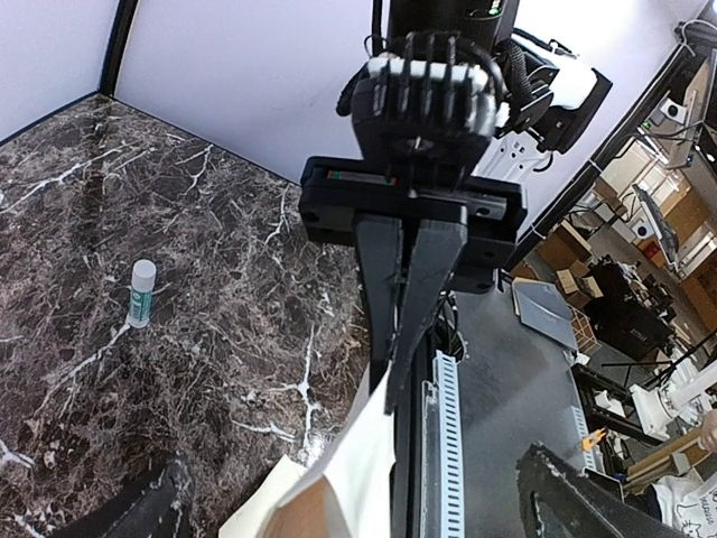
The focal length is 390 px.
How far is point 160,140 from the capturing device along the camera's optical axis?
0.625 meters

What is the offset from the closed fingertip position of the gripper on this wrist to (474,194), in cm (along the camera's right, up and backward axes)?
(5.2, 8.7, -6.7)

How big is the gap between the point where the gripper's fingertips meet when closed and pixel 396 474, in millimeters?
369

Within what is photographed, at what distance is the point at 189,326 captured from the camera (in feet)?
1.369

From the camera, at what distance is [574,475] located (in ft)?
0.226

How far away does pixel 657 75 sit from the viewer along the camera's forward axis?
53.3 centimetres

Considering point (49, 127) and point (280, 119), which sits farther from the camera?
point (280, 119)

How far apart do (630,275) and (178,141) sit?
399.1cm

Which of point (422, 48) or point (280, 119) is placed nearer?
point (422, 48)

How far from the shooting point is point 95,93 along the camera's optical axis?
2.144 feet

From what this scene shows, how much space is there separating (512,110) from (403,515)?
0.411 m

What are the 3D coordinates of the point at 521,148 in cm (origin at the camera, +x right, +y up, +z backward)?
(22.4, 15.9, -45.0)

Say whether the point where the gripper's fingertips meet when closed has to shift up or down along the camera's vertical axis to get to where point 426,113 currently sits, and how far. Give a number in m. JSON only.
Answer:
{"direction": "up", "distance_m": 0.089}

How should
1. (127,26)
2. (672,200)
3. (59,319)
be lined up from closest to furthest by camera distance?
1. (59,319)
2. (127,26)
3. (672,200)

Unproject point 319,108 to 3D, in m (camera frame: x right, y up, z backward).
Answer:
(-0.057, 0.314, -0.700)

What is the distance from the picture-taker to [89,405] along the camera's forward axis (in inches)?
11.63

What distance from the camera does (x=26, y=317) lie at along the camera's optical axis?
30.7cm

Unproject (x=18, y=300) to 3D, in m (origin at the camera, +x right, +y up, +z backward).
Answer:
(-0.363, -0.033, -0.312)

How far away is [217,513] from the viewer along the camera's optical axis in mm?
292

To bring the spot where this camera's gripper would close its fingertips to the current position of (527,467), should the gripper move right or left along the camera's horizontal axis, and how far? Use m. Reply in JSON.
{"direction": "right", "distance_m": 0.047}

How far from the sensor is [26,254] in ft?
1.144

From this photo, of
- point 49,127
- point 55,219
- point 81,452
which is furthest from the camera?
point 49,127

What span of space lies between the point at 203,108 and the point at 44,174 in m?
0.377

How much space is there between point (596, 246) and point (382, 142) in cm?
441.5

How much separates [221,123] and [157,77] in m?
0.187

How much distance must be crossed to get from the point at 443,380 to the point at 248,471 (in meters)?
0.328

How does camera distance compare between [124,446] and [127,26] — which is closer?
[124,446]
